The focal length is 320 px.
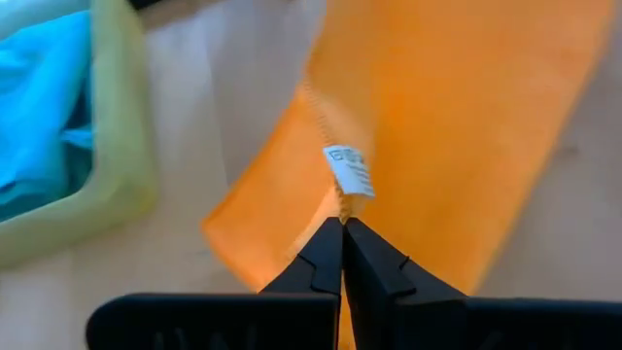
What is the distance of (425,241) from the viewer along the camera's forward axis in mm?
197

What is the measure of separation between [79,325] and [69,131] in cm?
14.6

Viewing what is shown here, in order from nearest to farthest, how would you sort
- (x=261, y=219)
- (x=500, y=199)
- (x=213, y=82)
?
(x=500, y=199) < (x=261, y=219) < (x=213, y=82)

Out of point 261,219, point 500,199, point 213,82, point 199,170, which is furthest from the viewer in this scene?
point 213,82

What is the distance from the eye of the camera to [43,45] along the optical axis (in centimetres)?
26.8

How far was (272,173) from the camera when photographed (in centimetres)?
24.1

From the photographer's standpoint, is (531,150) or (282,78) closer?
(531,150)

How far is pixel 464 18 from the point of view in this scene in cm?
24.0

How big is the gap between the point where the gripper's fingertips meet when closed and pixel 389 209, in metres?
0.107

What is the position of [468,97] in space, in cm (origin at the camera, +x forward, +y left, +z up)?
(22.2, -11.0, 5.7)

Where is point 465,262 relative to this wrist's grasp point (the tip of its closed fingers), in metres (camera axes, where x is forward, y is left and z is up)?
(0.080, -0.081, -0.032)

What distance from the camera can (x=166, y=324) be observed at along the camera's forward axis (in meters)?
0.035

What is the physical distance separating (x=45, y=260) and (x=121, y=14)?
239 millimetres

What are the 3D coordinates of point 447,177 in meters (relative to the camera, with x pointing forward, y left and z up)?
(0.208, -0.088, 0.000)

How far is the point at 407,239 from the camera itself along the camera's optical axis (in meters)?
0.200

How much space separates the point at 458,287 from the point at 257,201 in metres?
0.146

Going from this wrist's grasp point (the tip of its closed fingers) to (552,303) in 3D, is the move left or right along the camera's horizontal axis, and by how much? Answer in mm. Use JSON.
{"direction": "right", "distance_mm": 17}

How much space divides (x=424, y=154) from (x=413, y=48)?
0.285 feet

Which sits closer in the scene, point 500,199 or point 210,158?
point 500,199

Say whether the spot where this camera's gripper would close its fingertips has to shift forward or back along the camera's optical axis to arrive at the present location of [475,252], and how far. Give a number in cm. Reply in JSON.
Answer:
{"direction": "forward", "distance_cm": 8.0}

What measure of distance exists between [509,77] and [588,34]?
0.063 m

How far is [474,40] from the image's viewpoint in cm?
23.4

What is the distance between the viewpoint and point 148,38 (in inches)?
13.26

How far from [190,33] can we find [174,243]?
218 mm

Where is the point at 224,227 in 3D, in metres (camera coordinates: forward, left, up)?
(0.235, 0.066, -0.037)

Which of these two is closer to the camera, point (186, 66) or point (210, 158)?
point (210, 158)

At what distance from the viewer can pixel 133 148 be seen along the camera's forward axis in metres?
0.248
